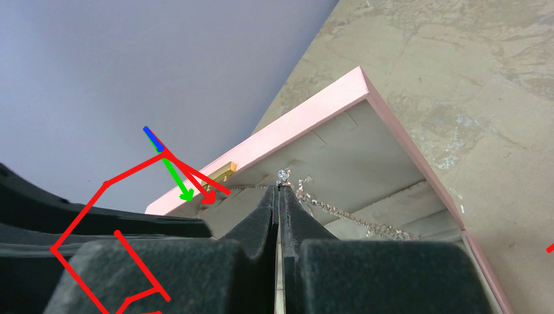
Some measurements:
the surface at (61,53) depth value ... 0.424 m.
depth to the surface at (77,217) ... 0.149 m.
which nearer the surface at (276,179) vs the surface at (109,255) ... The surface at (109,255).
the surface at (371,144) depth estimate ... 0.183 m.
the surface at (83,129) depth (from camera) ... 0.478 m.
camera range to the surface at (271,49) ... 0.601 m.
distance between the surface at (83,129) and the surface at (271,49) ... 0.386 m.
